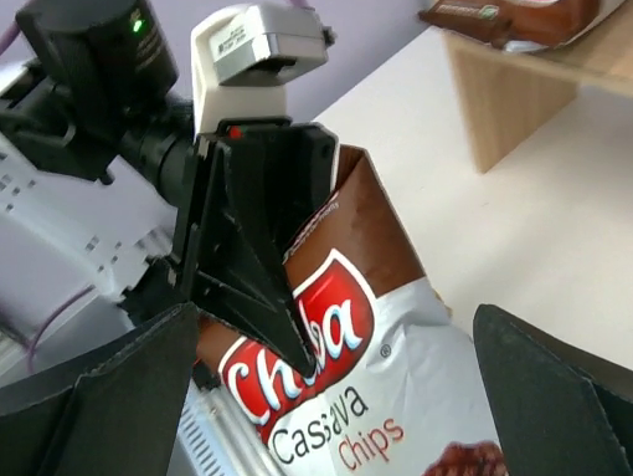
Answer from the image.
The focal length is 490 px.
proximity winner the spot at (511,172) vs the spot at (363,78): the spot at (511,172)
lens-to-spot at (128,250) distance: 58.0 cm
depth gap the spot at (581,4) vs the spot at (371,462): 17.7 cm
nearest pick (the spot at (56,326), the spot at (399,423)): the spot at (399,423)
